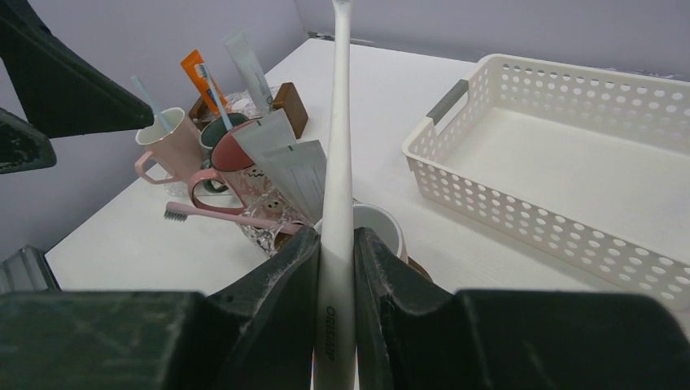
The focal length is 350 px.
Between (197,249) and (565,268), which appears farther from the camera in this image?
(197,249)

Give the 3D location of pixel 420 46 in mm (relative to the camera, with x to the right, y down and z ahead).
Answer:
(153, -289, 687)

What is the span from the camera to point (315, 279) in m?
0.112

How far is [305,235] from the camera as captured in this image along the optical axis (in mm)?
130

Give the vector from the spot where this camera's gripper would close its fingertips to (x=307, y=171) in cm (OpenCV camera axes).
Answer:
(-2.7, -3.7, 15.1)

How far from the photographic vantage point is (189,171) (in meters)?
0.559

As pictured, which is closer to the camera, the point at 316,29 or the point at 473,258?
the point at 473,258

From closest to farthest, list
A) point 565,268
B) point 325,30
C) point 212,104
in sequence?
point 565,268, point 212,104, point 325,30

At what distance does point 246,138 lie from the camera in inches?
12.23

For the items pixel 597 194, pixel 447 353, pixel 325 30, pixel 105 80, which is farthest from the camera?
pixel 325 30

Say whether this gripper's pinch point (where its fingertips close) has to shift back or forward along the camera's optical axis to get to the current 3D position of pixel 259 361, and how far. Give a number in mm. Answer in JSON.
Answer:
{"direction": "back", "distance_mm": 95}

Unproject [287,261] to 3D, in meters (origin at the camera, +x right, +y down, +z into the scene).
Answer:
(-0.016, 0.020, 0.102)

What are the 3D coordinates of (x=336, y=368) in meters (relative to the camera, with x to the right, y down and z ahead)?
(-0.002, 0.051, 0.102)

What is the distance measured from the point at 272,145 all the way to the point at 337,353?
24.5 centimetres

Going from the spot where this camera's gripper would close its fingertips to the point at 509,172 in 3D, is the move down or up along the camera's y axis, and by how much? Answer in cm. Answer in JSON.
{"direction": "up", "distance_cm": 4.4}

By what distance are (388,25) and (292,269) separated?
2.348ft

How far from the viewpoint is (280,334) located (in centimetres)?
6.8

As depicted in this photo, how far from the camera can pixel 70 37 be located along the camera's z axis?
0.561 meters

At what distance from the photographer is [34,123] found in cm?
21.3

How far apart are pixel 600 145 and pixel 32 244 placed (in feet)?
3.000

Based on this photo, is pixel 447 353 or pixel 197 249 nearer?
pixel 447 353

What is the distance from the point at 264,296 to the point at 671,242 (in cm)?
42.1

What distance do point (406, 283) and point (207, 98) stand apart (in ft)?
1.947

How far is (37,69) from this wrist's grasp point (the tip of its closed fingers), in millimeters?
204

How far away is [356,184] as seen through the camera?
499 mm

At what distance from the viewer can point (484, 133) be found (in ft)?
1.599

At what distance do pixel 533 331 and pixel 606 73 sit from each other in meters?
0.470
